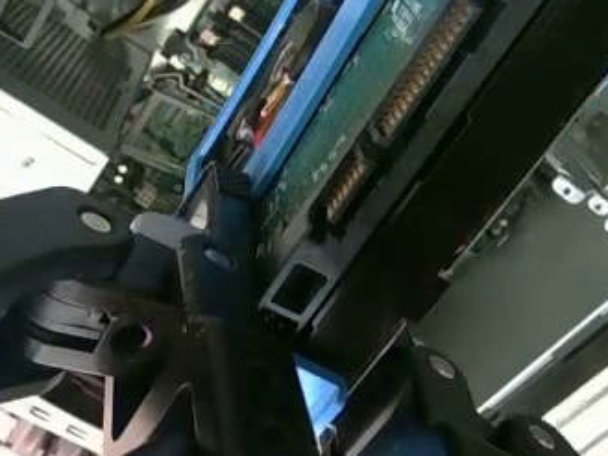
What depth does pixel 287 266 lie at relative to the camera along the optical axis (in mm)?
120

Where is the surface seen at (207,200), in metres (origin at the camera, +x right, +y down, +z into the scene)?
(-0.019, -0.005, 0.147)

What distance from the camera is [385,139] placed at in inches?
4.45

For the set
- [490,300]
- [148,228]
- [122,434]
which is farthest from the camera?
[490,300]

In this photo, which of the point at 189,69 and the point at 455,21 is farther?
the point at 189,69

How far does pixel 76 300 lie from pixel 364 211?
4.6cm

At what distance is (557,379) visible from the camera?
378 mm

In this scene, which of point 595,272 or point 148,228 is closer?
point 148,228

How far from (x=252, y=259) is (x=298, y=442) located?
0.050 m

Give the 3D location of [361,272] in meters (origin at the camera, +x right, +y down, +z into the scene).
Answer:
(0.009, 0.007, 0.121)

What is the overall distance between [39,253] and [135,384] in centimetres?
2.4

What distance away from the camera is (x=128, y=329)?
10.6cm

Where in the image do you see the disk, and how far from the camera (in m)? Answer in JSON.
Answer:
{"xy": [392, 48], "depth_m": 0.119}

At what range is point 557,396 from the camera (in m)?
0.383

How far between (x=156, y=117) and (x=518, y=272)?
0.244 metres

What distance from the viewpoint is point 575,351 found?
14.68 inches

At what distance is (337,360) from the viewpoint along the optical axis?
0.421 feet

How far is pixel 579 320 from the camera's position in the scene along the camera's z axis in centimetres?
37.3
